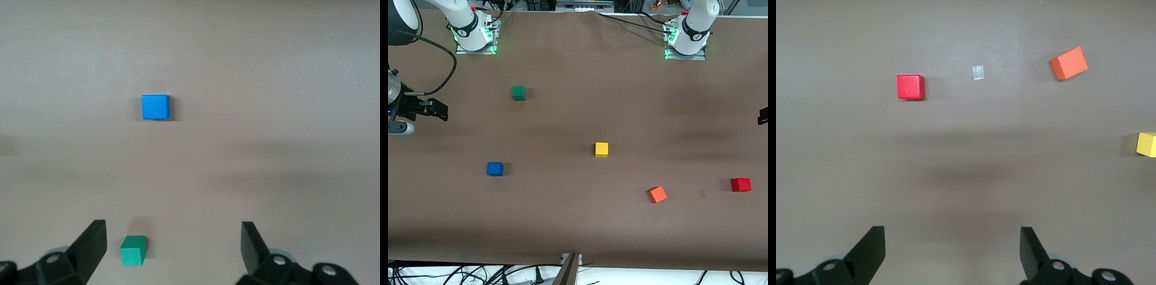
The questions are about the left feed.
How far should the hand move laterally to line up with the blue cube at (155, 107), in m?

From here, 0.058m left.

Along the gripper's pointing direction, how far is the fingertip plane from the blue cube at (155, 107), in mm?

Approx. 315mm.

